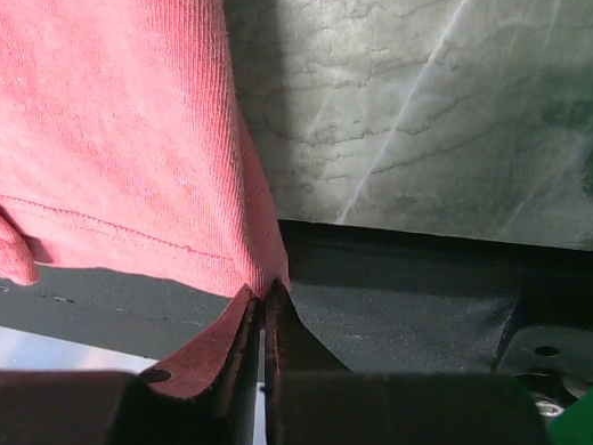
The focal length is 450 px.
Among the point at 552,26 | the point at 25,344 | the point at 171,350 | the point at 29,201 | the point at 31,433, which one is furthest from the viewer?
the point at 25,344

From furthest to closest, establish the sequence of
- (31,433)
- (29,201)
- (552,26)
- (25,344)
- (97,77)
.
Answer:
1. (25,344)
2. (29,201)
3. (97,77)
4. (552,26)
5. (31,433)

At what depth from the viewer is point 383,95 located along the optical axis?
94mm

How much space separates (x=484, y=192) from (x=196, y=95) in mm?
68

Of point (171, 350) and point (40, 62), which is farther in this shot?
point (171, 350)

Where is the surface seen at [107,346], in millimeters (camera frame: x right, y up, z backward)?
(-106, -70, -246)

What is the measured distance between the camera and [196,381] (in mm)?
71

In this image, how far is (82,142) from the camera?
4.71 inches

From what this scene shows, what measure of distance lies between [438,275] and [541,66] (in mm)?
66

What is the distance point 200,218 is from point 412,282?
66 mm

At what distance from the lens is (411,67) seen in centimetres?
8.8

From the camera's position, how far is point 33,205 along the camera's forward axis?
0.147 m

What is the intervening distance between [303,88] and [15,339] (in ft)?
0.947

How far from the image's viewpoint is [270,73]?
97mm

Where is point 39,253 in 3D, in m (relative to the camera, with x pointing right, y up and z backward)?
(-0.102, -0.012, -0.172)

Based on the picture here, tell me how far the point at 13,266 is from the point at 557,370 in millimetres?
196

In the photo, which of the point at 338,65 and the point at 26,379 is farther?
the point at 338,65

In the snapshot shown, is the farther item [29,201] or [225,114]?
[29,201]

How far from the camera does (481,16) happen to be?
0.078m

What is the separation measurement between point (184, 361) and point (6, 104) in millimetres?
86

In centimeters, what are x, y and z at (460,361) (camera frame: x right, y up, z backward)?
(5.9, -5.0, -16.3)

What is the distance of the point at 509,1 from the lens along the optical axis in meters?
0.076

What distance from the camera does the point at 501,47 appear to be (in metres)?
0.081
